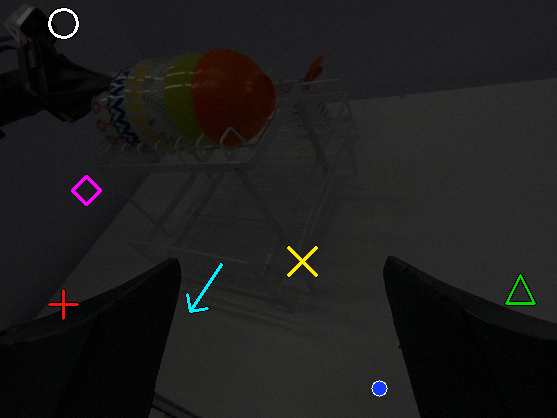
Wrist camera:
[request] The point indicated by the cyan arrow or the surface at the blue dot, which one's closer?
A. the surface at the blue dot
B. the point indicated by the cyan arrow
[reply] A
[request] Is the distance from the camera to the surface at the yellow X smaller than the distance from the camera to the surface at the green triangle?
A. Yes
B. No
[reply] B
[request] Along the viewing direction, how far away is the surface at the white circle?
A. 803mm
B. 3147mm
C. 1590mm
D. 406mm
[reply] A
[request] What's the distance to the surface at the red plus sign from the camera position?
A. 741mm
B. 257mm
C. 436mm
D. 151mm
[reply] A
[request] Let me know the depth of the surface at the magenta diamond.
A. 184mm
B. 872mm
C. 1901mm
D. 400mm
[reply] B
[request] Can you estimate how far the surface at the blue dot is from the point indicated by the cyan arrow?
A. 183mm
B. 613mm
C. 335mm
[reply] C
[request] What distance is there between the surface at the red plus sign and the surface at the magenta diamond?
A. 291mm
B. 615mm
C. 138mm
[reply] A
